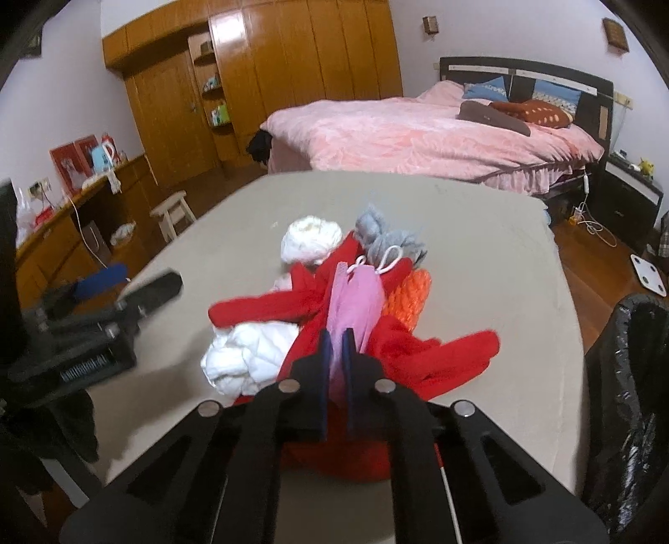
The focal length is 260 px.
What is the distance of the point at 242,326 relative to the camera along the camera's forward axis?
0.452 feet

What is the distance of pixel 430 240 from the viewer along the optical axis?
27.1 cm

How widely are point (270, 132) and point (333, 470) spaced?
161.6 centimetres

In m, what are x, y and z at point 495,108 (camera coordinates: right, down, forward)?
(0.993, -1.034, 1.106)

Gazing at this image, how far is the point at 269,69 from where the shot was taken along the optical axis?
2.15 metres

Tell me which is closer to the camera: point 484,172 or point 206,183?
point 484,172

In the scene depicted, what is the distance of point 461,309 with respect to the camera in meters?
0.20

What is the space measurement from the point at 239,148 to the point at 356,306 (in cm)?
314.1

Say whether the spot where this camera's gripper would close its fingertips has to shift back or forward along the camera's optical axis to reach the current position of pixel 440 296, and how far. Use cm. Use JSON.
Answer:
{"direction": "forward", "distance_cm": 8.1}

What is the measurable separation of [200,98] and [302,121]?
9.010ft

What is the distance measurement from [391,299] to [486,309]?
8.7 cm

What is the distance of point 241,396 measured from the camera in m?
0.14

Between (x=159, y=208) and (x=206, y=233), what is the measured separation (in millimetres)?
1561

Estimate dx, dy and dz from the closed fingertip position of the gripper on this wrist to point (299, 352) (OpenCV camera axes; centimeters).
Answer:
(-2.1, 0.6, 0.6)

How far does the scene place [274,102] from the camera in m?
2.43

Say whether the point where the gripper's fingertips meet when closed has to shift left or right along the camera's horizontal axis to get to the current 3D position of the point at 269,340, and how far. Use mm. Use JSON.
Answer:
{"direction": "left", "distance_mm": 38}

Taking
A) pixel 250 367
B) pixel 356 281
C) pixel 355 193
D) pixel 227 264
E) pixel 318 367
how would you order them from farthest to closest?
1. pixel 355 193
2. pixel 227 264
3. pixel 356 281
4. pixel 250 367
5. pixel 318 367

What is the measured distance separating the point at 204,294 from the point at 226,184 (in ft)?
8.14

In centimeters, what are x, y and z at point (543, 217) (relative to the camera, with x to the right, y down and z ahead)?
(31.5, -8.7, 28.7)

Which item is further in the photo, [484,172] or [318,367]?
[484,172]

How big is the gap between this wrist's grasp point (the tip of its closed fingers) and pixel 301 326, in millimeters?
39

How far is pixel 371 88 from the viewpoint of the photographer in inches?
105.52

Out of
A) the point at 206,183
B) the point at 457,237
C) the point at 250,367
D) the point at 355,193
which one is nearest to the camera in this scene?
the point at 250,367

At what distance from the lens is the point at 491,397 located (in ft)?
0.44

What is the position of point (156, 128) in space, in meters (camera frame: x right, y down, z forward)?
(-2.384, -1.939, 2.360)

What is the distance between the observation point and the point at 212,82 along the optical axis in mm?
2125

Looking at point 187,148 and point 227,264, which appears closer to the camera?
point 227,264
